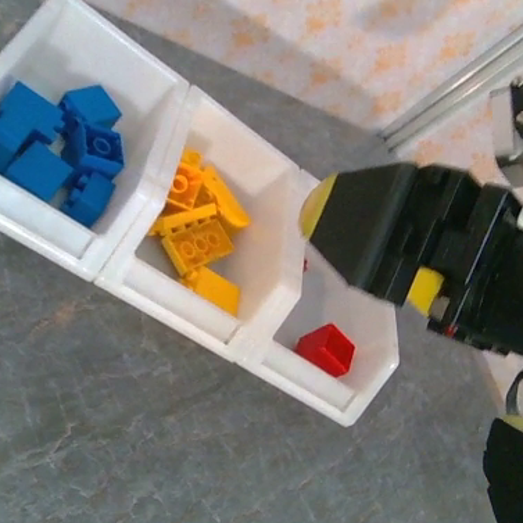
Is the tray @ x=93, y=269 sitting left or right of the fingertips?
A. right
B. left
B.
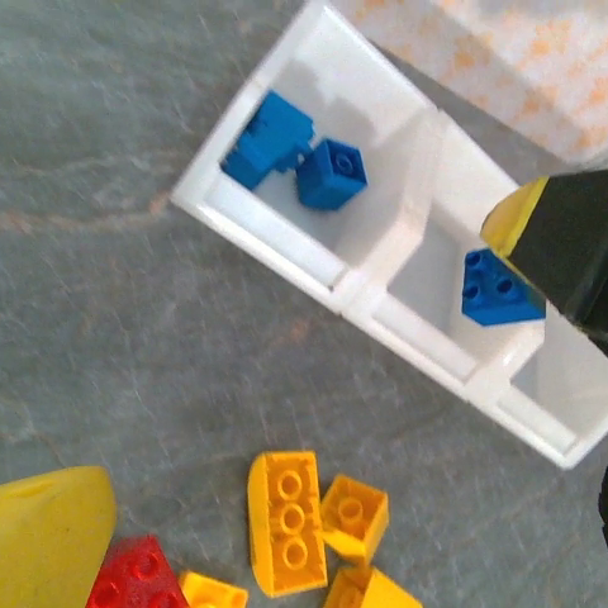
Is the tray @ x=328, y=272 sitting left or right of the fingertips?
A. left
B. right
A.
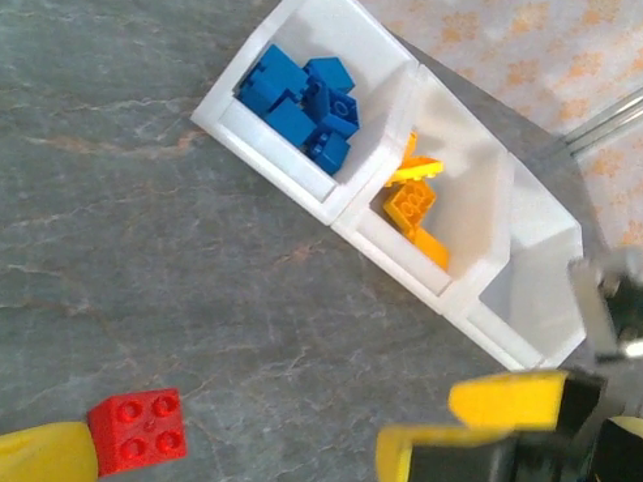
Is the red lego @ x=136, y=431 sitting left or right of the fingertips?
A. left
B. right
A.
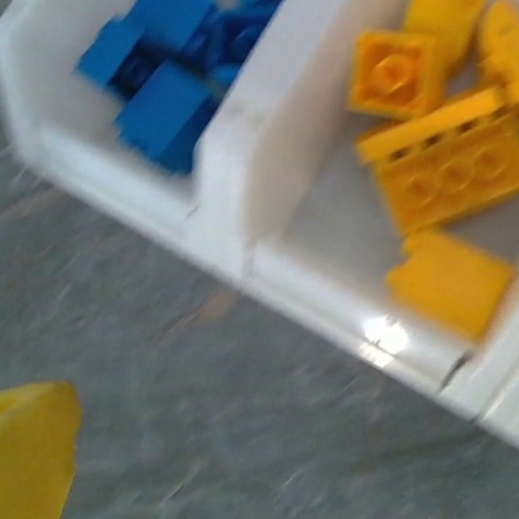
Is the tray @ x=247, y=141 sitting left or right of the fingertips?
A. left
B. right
A.
